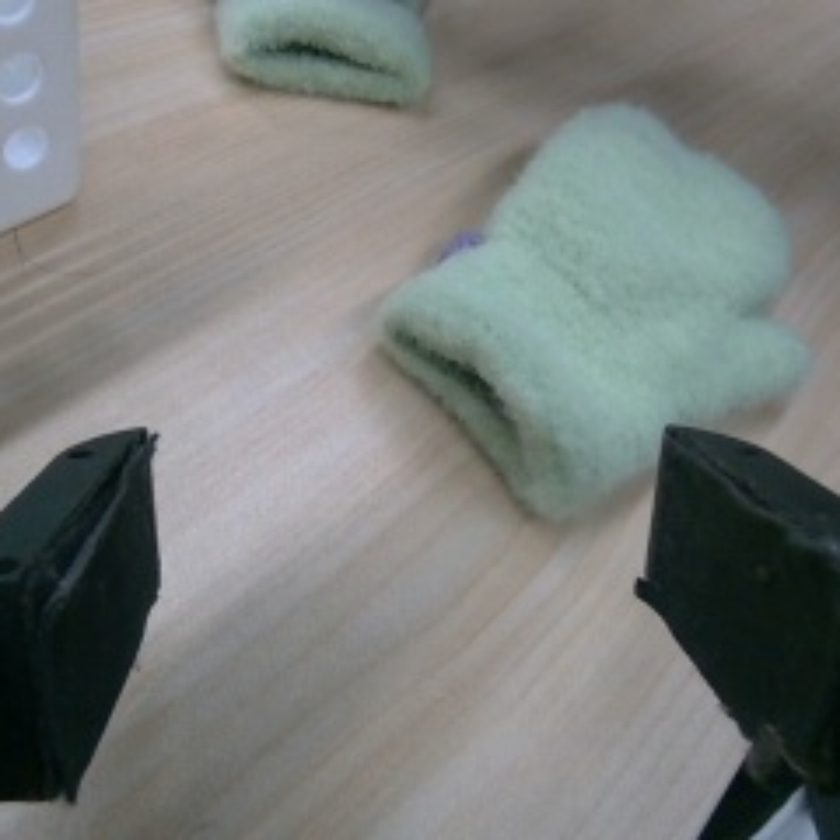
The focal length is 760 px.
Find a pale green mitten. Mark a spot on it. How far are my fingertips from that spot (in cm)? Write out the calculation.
Where the fingertips would meet: pixel (411, 470), depth ≈ 11.4 cm
Pale green mitten: pixel (586, 334), depth ≈ 16.0 cm
Ahead = object depth - fingertip depth = 16.0 - 11.4 = 4.6 cm
Right of the fingertips ≈ 4.1 cm
Down from the fingertips ≈ -2.6 cm
Total distance = √(ahead² + right² + down²) = √(4.6² + 4.1² + (-2.6)²) = 6.7 cm
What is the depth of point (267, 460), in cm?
14.7
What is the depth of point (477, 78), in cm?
23.5
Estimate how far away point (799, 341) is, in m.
0.19
